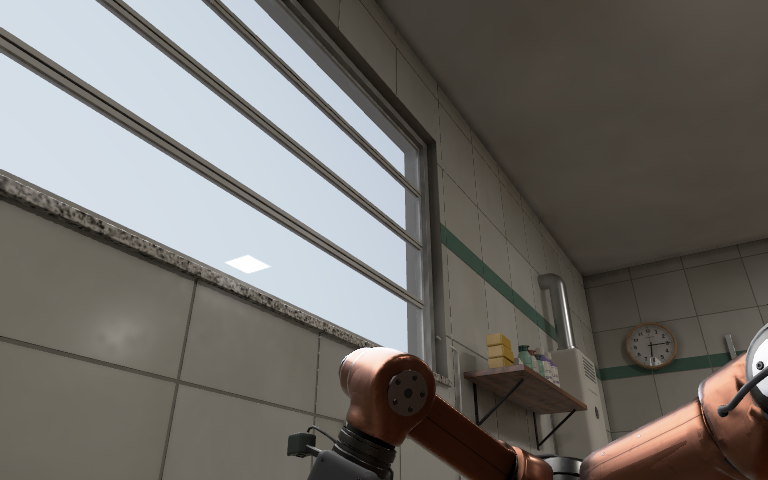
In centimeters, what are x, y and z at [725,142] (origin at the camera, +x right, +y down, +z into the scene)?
(162.1, -46.3, 255.3)

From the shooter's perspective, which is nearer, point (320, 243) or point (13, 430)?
point (13, 430)

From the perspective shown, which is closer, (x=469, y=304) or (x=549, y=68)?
(x=469, y=304)

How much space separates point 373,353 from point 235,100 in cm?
80.0

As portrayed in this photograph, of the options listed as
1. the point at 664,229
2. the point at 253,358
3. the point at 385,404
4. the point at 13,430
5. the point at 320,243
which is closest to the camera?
the point at 385,404

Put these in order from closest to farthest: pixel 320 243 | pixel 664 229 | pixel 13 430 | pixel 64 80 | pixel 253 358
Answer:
pixel 13 430, pixel 64 80, pixel 253 358, pixel 320 243, pixel 664 229

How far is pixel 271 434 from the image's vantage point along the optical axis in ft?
3.13

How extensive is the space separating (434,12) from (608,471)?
1.68 meters

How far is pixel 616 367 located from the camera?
11.721 ft

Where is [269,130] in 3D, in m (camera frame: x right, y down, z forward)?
(-0.269, -0.257, 1.263)

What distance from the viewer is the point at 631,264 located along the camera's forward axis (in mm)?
3754

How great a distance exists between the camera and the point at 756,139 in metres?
2.53

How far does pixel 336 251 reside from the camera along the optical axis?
1.38 m

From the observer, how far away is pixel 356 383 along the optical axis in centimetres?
57.5

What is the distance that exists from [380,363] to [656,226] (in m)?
3.19

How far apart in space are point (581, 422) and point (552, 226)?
130.6 centimetres

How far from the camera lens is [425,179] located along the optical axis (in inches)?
77.10

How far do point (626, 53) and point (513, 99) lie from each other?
1.505ft

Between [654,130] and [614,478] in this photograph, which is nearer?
[614,478]

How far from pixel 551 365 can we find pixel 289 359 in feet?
4.91

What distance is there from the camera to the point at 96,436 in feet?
2.28

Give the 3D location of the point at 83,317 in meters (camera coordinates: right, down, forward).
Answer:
(-0.401, 0.103, 0.718)

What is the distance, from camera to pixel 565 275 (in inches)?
135.88
